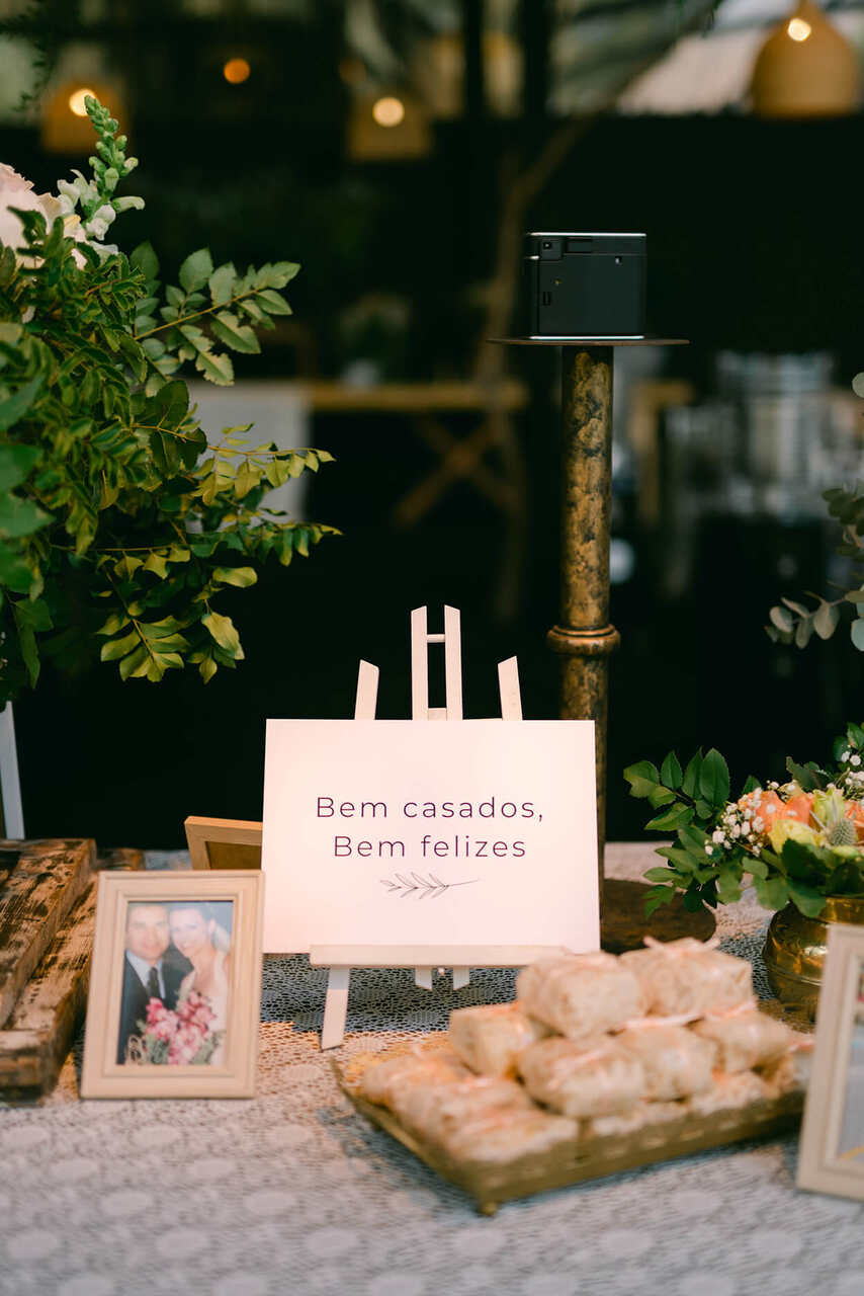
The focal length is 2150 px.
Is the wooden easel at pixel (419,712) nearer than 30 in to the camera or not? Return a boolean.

False

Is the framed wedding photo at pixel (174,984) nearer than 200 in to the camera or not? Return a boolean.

True

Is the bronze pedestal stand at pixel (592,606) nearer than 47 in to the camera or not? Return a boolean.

False

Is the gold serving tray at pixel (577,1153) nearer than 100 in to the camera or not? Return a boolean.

True

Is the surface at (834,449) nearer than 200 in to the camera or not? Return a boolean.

True

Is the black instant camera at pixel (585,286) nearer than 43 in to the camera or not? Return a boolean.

False

